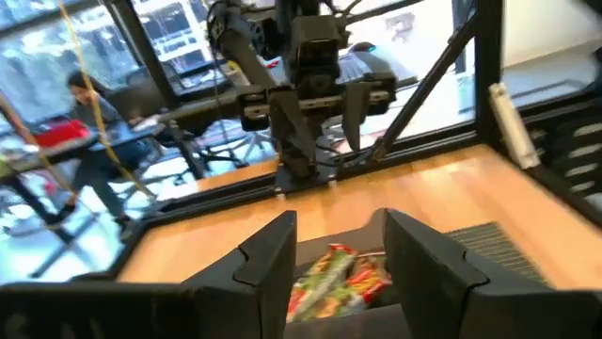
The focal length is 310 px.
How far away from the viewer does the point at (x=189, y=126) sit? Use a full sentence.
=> The picture puts the point at (x=189, y=126) at a depth of 37.5 inches.
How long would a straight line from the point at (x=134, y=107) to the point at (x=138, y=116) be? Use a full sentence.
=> The real-world distance between the point at (x=134, y=107) and the point at (x=138, y=116) is approximately 2.4 inches.
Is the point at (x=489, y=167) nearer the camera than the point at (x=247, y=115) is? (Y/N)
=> N.
